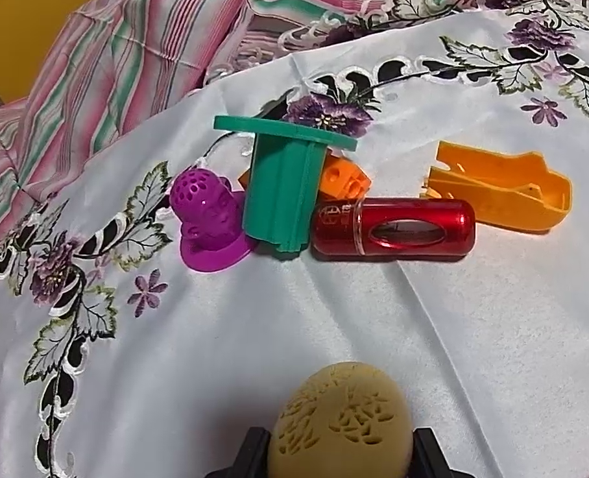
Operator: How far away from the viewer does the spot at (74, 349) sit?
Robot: 220 millimetres
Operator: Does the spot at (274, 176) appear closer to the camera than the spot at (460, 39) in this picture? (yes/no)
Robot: Yes
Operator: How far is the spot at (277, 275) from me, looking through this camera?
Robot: 198 millimetres
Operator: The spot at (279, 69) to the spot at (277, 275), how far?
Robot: 210 millimetres
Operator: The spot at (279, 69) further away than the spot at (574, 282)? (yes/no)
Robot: Yes
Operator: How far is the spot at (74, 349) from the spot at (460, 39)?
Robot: 368 millimetres
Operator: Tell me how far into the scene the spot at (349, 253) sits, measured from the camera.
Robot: 179 millimetres
